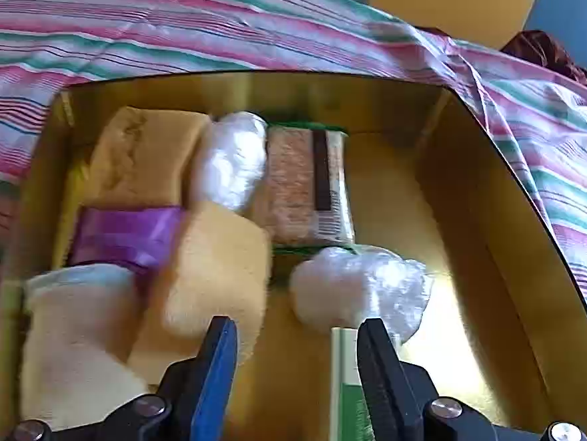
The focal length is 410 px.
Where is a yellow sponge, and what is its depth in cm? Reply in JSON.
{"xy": [217, 269], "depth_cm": 17.0}
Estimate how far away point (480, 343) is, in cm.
21.5
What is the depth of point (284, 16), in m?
0.406
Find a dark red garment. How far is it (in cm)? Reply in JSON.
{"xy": [532, 46], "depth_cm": 60.5}
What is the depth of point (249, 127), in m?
0.238
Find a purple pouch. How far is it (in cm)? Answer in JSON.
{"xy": [132, 238], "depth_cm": 18.7}
